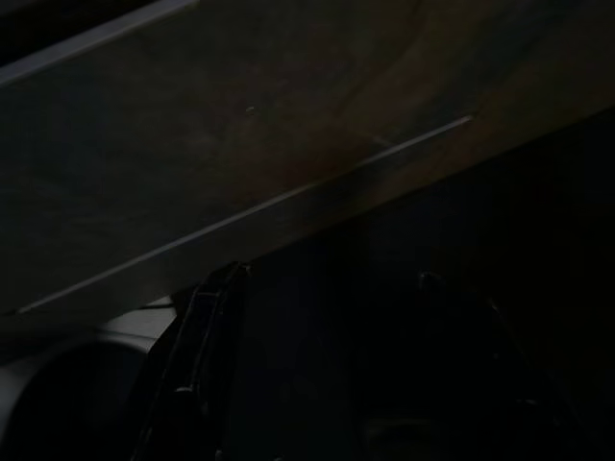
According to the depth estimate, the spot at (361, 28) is 191 millimetres from the camera.
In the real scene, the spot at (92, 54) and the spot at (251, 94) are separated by 80 millimetres, point to point.
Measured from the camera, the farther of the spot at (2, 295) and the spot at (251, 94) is the spot at (2, 295).
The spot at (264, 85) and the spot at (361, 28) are 56 millimetres apart.
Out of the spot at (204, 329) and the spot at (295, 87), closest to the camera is the spot at (204, 329).
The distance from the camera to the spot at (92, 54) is 142 millimetres.
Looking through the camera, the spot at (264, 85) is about 203 millimetres away.
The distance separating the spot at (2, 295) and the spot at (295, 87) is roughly 300 millimetres.
